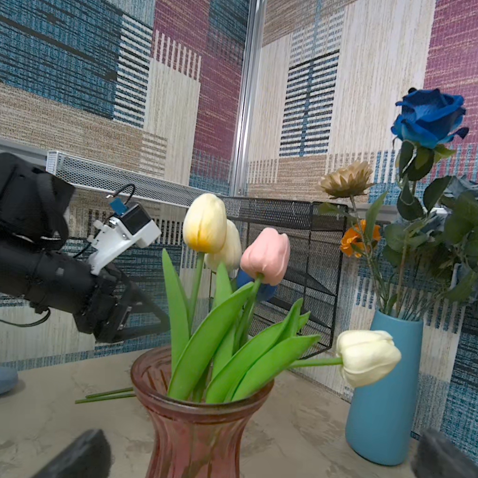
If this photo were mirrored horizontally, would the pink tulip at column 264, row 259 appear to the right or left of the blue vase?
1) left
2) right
2) right
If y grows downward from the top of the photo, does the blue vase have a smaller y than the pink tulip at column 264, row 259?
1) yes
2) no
2) no
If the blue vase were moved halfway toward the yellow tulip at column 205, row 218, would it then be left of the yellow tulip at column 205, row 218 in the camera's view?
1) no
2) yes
1) no
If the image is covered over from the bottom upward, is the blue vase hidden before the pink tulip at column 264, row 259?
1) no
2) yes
2) yes
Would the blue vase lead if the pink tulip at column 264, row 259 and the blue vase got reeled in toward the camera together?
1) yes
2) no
2) no
